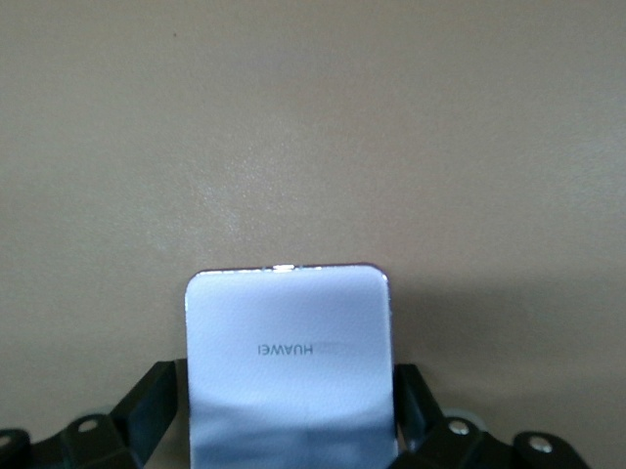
brown desk position in the image - (x=313, y=127)
phone in frame - Yes.
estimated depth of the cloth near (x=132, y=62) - Cloth not found.
